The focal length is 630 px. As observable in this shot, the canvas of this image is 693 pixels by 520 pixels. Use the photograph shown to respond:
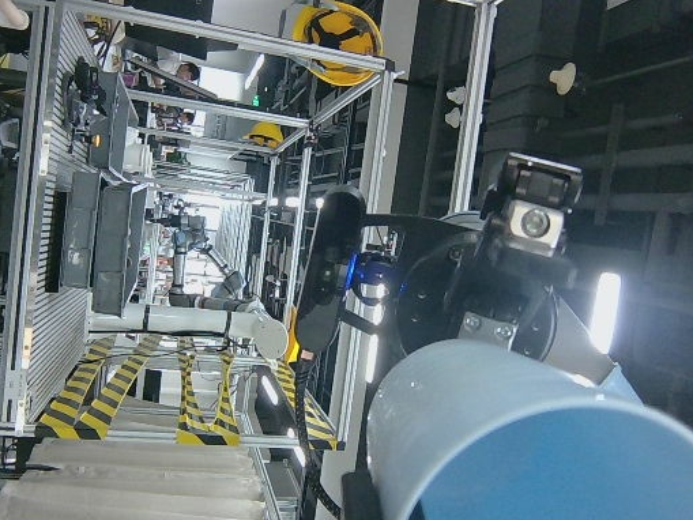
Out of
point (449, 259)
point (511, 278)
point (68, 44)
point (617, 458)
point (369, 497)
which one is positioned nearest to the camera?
point (369, 497)

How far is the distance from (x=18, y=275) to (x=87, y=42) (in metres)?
0.919

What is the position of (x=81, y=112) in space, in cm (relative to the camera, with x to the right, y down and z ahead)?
(-81.9, -45.6, 194.3)

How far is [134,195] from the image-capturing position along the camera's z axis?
1928 mm

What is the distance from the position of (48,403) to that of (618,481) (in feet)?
6.931

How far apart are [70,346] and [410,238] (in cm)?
229.3

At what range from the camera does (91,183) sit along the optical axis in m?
1.857

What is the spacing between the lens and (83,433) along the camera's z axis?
1.760 m

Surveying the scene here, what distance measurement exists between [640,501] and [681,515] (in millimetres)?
11

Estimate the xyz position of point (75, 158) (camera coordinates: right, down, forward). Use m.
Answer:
(-0.869, -0.325, 2.014)

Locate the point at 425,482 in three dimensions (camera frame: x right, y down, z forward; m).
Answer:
(0.015, 0.043, 0.122)

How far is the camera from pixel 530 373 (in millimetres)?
145

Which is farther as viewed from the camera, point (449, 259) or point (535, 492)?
point (449, 259)

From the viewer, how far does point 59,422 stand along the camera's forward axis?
1.765 meters

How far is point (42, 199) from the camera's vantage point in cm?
168.4

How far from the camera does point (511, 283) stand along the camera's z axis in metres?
0.226

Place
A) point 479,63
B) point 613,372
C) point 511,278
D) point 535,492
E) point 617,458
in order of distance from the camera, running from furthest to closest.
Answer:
point 479,63 → point 613,372 → point 511,278 → point 535,492 → point 617,458

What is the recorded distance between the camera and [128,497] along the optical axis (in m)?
2.612

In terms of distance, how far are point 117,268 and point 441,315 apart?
1756 millimetres

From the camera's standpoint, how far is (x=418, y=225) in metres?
0.334

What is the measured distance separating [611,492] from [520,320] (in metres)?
0.076

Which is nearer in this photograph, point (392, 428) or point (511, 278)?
point (392, 428)

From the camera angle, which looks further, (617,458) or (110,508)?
(110,508)
